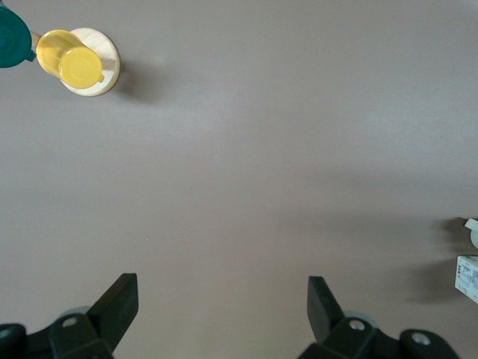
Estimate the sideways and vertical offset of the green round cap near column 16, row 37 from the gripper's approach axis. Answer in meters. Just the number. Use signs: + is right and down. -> -0.250, -0.214
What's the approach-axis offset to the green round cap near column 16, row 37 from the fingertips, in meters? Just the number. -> 0.187
